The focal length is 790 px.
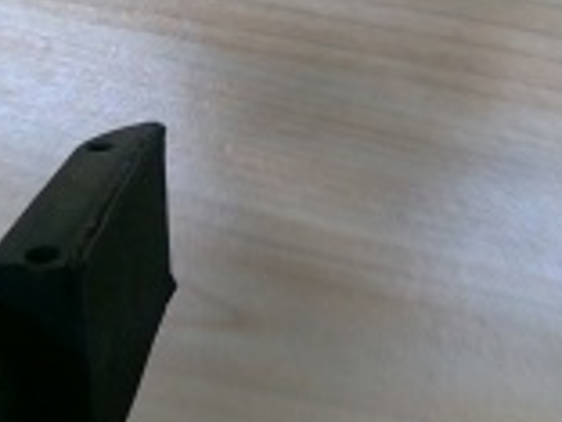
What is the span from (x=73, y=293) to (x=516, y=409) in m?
0.11

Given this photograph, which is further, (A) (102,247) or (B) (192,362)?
(B) (192,362)

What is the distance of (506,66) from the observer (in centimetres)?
12.7

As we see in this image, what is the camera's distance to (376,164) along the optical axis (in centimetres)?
13.5

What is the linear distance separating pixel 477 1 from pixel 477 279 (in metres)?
0.05

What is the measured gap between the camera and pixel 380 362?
0.496 ft

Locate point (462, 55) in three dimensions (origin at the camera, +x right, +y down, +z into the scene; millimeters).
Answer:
(30, -26, 127)

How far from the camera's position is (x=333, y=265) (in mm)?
143

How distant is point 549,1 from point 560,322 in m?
0.06

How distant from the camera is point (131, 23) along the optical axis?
0.13 m

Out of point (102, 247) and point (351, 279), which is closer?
point (102, 247)

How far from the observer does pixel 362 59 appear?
0.420ft

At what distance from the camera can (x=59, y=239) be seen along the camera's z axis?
7.3 centimetres

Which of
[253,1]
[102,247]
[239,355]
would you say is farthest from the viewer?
[239,355]

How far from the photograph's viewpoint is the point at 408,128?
0.434ft

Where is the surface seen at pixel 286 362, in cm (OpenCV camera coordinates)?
(0.1, 2.8, 15.2)

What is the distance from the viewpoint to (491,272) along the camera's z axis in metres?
0.14

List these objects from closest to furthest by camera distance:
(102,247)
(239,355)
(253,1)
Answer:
(102,247) → (253,1) → (239,355)

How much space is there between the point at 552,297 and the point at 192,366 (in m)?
0.07

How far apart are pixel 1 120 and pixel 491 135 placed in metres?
0.08

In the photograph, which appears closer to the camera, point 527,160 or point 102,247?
point 102,247

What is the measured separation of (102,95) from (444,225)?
6.4 centimetres

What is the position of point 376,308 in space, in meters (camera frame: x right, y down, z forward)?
(0.018, 0.018, 0.147)
